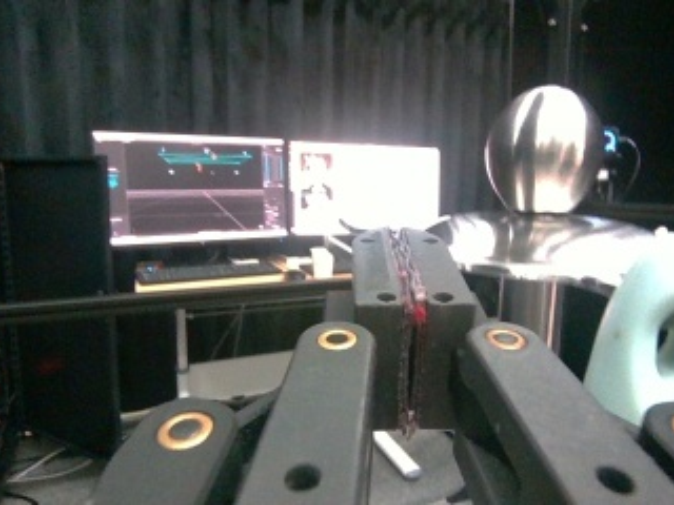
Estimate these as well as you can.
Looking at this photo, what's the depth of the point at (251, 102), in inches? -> 74.9 inches.
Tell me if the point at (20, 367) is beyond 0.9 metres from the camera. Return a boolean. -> True
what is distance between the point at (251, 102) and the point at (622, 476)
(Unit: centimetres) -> 200.2 centimetres.
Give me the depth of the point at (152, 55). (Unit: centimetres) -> 175.0 centimetres.
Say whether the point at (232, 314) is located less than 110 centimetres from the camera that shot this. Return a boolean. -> False
